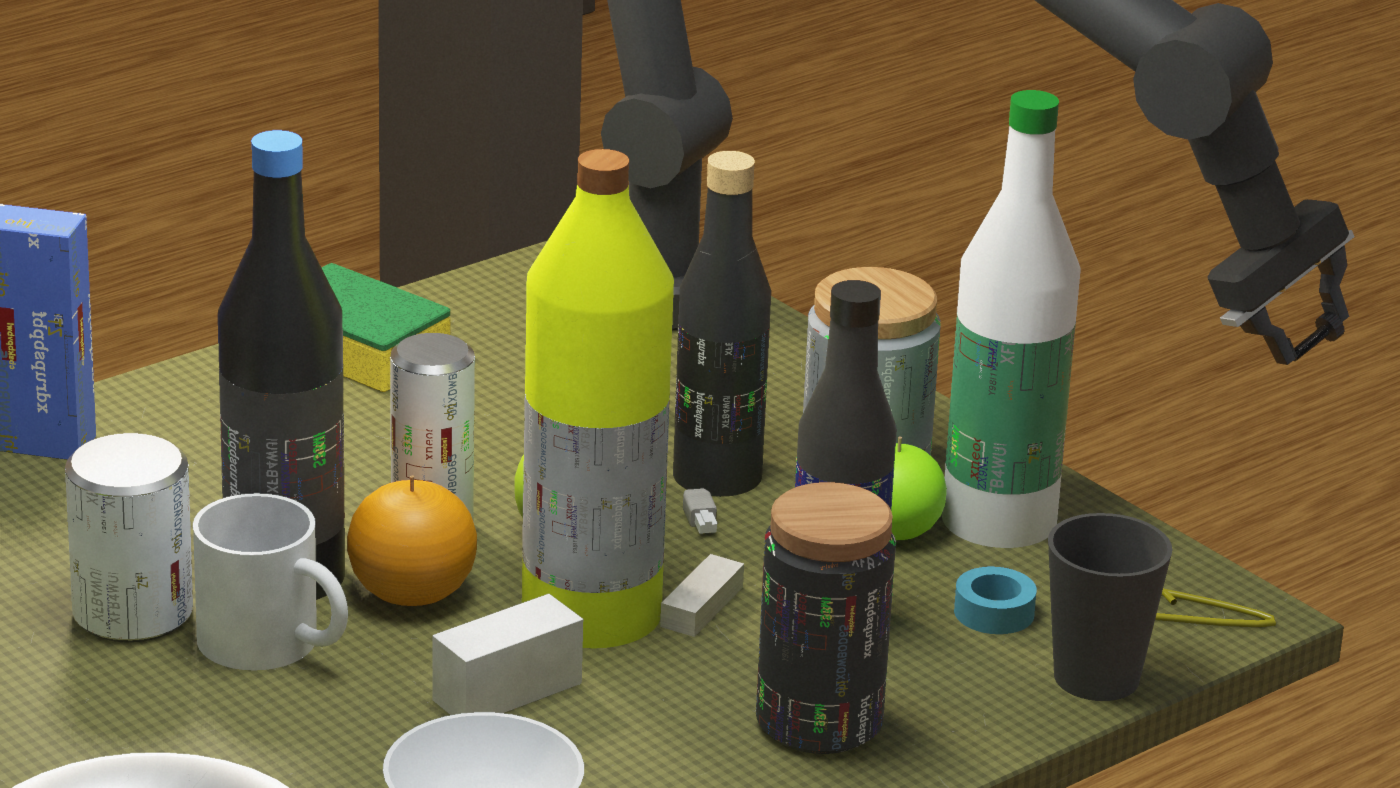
With the bottle @ 1013,348 set to zero depth, the spot at pixel 491,220 sits at one hundred sixty-two centimetres.
Between the spot at pixel 584,8 and the jar @ 825,618, the nearer to the camera turns out to be the jar @ 825,618.
The can @ 433,413 sits two hundred thirty-seven centimetres from the camera.
Seen from the camera, the spot at pixel 350,302 lies at a depth of two hundred sixty-four centimetres.
